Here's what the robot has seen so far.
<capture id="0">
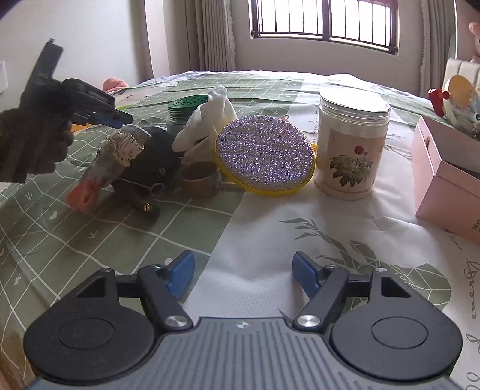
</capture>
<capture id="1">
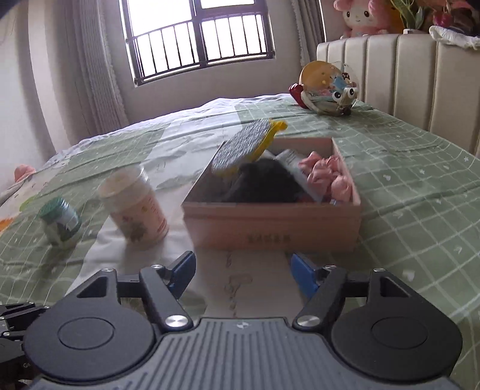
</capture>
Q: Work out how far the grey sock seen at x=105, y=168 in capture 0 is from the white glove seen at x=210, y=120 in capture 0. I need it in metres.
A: Around 0.127 meters.
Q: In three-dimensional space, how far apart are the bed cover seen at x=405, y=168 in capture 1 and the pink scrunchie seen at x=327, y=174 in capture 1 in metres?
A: approx 0.238 meters
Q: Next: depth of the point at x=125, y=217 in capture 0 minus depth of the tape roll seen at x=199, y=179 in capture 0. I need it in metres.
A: I'd say -0.034 meters.
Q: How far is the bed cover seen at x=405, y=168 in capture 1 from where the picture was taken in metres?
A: Around 0.355 meters.
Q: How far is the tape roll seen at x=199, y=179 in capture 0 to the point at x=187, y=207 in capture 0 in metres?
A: Around 0.037 meters.
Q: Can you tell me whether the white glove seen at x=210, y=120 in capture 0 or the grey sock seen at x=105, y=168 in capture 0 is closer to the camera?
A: The grey sock.
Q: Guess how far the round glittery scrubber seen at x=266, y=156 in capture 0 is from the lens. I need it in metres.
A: Estimated at 0.223 meters.
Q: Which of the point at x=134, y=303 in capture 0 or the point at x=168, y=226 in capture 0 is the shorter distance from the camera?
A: It looks like the point at x=134, y=303 in capture 0 is nearer.
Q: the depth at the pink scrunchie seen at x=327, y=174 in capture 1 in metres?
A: 0.263 meters.
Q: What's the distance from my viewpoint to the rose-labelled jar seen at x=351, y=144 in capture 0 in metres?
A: The camera is 0.183 meters from the rose-labelled jar seen at x=351, y=144 in capture 0.
